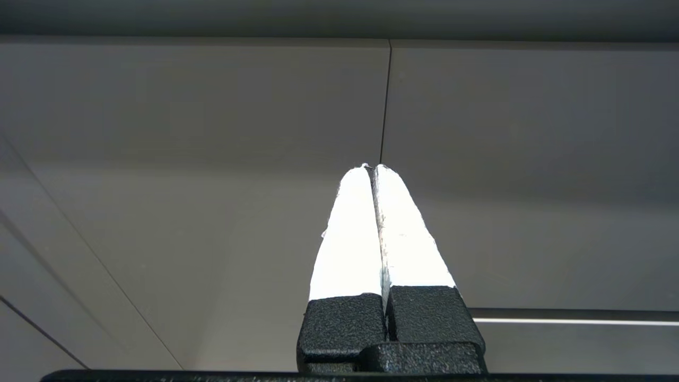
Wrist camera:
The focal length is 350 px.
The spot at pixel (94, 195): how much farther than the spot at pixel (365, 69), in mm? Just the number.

74

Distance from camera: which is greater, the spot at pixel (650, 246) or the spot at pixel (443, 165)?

spot at pixel (650, 246)

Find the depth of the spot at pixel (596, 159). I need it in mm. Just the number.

278

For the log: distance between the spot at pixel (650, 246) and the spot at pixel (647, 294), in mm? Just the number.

111

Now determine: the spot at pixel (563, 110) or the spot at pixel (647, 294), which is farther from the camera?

spot at pixel (647, 294)

